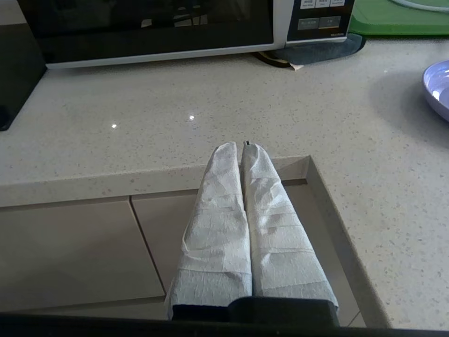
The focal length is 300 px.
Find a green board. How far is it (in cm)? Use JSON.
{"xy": [382, 18], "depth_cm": 51.8}
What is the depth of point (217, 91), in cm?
43.9
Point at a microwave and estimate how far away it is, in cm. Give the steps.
Position in the image: (89, 32)
Opposite edges: (32, 34), (346, 34)
Size in pixels = 346 - 32 = 314 px
Physical size ≈ 47.0 cm
Depth = focal length · physical size / size in pixels = 300 · 47.0 / 314 = 44.9 cm
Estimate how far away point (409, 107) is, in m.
0.374
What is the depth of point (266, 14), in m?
0.437
